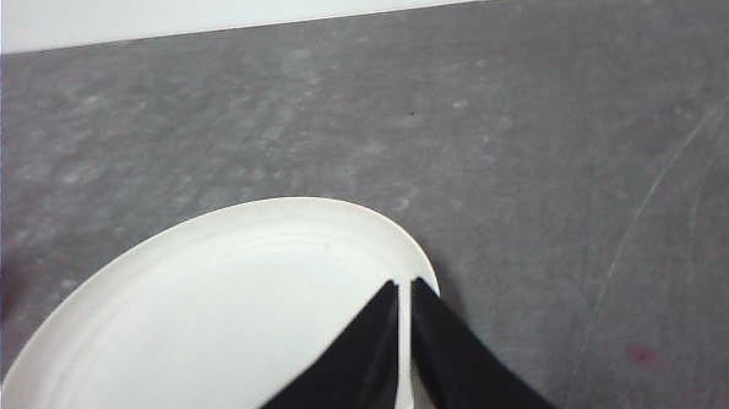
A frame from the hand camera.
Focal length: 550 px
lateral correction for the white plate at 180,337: Left
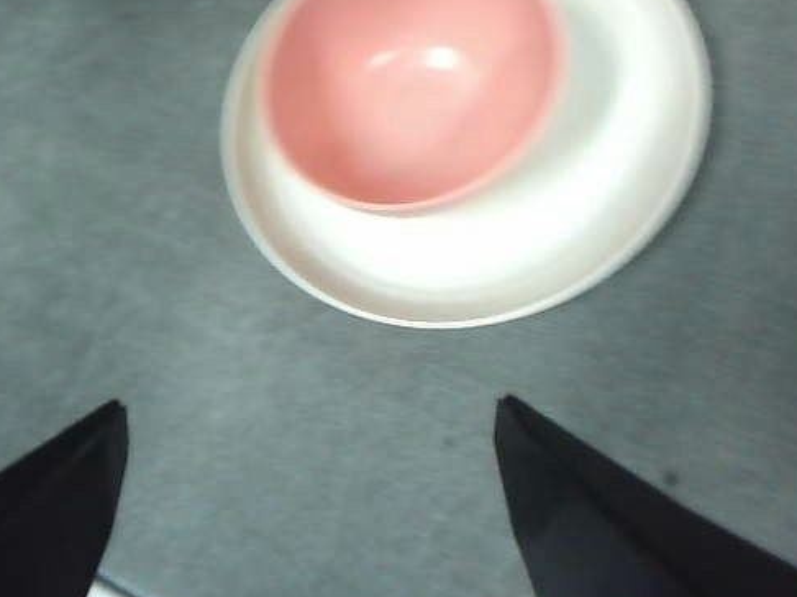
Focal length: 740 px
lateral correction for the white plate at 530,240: Right
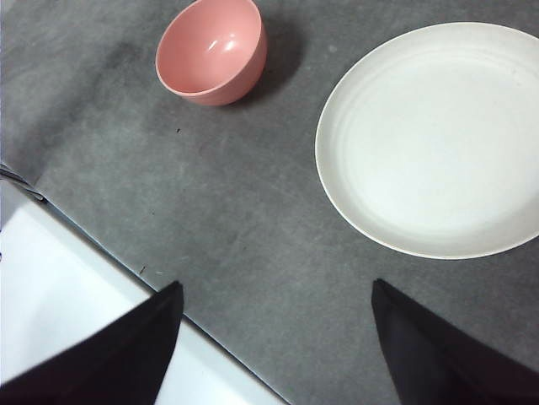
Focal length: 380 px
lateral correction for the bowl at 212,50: Left
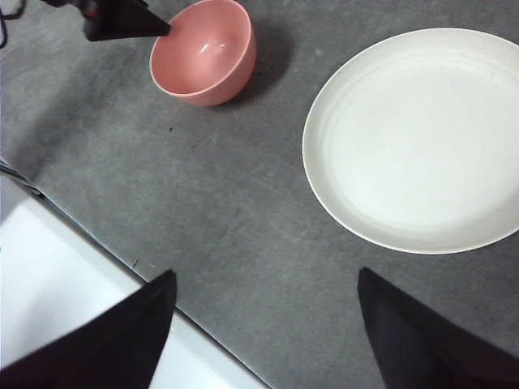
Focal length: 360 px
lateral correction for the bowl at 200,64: Left
